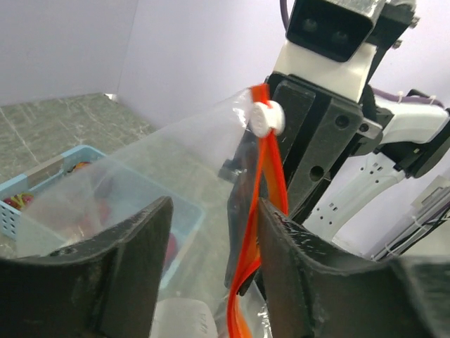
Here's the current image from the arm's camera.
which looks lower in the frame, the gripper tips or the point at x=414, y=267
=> In the frame, the point at x=414, y=267 appears lower than the gripper tips.
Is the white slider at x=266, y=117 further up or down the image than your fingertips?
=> In the image, the white slider at x=266, y=117 appears further up.
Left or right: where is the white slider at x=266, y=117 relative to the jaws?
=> My answer: right.
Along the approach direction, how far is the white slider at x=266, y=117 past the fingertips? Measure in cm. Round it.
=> 4 cm or so.
